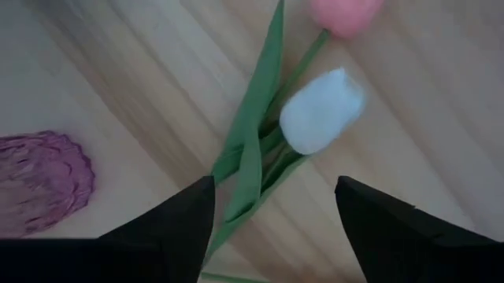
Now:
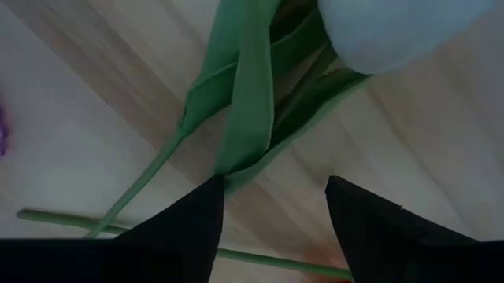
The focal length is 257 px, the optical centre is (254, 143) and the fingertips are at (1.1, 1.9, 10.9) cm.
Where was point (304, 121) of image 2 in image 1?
[277, 177]
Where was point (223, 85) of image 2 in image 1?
[234, 160]
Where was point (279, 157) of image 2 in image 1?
[266, 204]
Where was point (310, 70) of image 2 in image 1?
[280, 151]
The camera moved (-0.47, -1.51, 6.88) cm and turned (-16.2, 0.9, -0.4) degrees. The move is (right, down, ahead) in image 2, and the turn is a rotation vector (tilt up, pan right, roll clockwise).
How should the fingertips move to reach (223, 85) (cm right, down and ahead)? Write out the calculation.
Same point in image 1: (234, 160)
Lens distortion: small
Without the rotation = (234, 160) rotated by (16.2, -0.9, 0.4) degrees = (230, 86)
Disparity in x = 230 − 223 = 7 px, too small to triangulate
Depth ≈ 9.6 cm
Right of the camera = (x − centre x) × depth / focal length = (223 − 254) × 9.6 / 257 = -1.2 cm
Down from the camera = (y − centre y) × depth / focal length = (85 − 143) × 9.6 / 257 = -2.2 cm
From the fingertips = (right, down, depth) − fingertips = (-1.2, -2.2, 9.6) − (1.1, 1.9, 10.9) = (-2.3, -4.1, -1.3) cm
Would the fingertips close on that exact spot? no
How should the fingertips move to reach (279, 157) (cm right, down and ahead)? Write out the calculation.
Same point in image 1: (266, 204)
Lens distortion: small
Without the rotation = (266, 204) rotated by (16.2, -0.9, 0.4) degrees = (262, 130)
Disparity in y = 130 − 157 = -27 px
Pixels from centre = 130 − 143 = -13 px
Depth = (focal length × move down − pixels from centre × move ahead) / disparity = (257 × (-1.51) − (-13) × 6.88) / (-27) = (-388.07 − (-89.44)) / (-27) = -298.63 / (-27) = 11.1 cm
Right of the camera = (x − centre x) × depth / focal length = (279 − 254) × 11.1 / 257 = 1.1 cm
Down from the camera = (y − centre y) × depth / focal length = (157 − 143) × 11.1 / 257 = 0.6 cm
From the fingertips = (right, down, depth) − fingertips = (1.1, 0.6, 11.1) − (1.1, 1.9, 10.9) = (0.0, -1.3, 0.2) cm
Would the fingertips close on that exact spot? maybe
